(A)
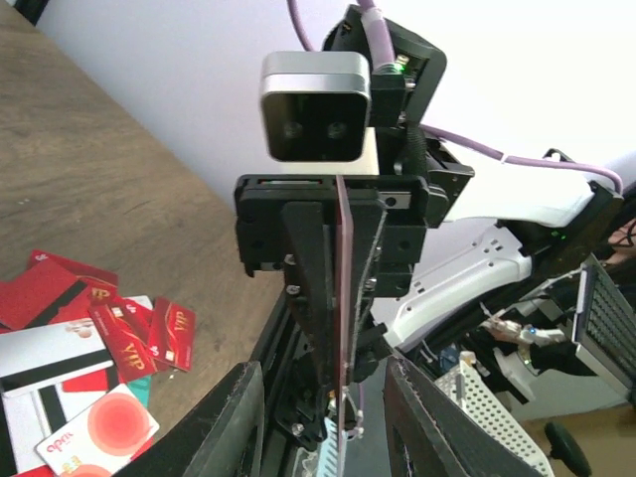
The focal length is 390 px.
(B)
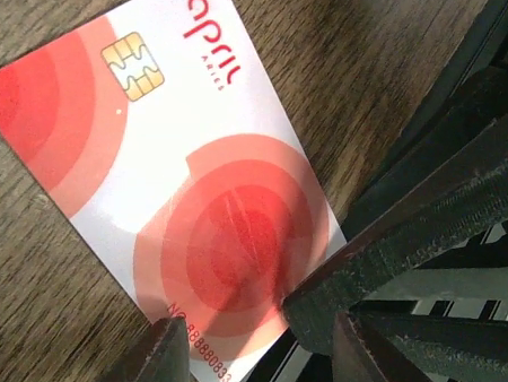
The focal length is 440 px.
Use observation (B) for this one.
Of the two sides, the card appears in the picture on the left.
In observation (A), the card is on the left.
